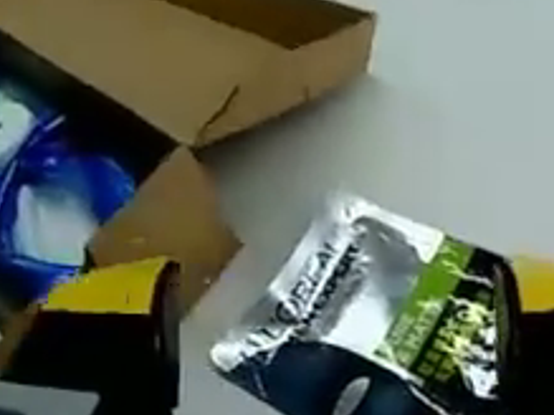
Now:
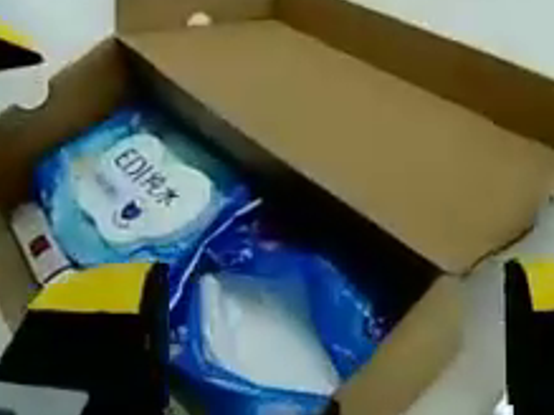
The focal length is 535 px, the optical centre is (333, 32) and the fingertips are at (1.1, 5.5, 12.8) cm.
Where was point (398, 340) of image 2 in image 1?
[138, 199]
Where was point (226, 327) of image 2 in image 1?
[35, 225]
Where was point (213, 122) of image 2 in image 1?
[34, 62]
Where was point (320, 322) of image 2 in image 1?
[99, 209]
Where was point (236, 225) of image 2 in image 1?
[45, 141]
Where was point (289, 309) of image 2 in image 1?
[81, 204]
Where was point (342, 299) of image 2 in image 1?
[124, 191]
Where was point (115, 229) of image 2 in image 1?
out of view
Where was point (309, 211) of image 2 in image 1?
[96, 118]
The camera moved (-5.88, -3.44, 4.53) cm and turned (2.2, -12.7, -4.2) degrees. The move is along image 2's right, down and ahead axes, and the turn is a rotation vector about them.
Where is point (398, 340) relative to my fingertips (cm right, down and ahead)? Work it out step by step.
Match in image 1: (138, 199)
Lens distortion: too large to triangulate
Depth by eye ≈ 15.7 cm
Right of the camera ≈ 2.2 cm
Down from the camera ≈ 10.3 cm
From the fingertips = (right, down, depth) − fingertips = (2.2, 10.3, 15.7) − (1.1, 5.5, 12.8) = (1.1, 4.8, 2.9) cm
Between the fingers? no
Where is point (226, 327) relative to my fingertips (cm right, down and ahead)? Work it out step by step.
Match in image 1: (35, 225)
Lens distortion: too large to triangulate
Depth by eye ≈ 20.9 cm
Right of the camera ≈ -4.8 cm
Down from the camera ≈ 13.2 cm
From the fingertips = (right, down, depth) − fingertips = (-4.8, 13.2, 20.9) − (1.1, 5.5, 12.8) = (-5.9, 7.7, 8.1) cm
Between the fingers? no
